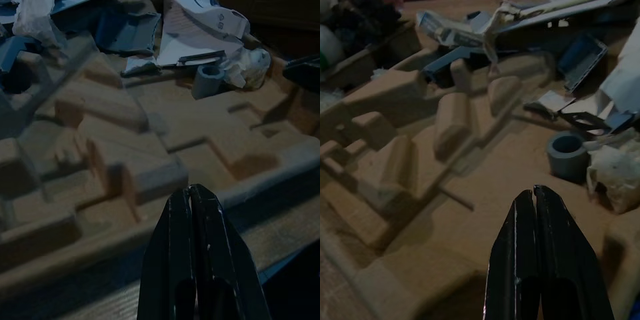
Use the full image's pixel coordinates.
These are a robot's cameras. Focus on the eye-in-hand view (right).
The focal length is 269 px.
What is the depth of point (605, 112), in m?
0.157
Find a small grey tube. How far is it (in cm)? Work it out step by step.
Position in the image: (568, 155)
Endpoints: (562, 177), (573, 132)
Span in the image = √((573 - 562)² + (177 - 132)²) = 46 px
True span ≈ 3.1 cm
Depth = focal length · true span / span in the image = 269 · 3.1 / 46 = 18.1 cm
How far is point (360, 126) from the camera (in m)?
0.250
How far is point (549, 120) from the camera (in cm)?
23.4
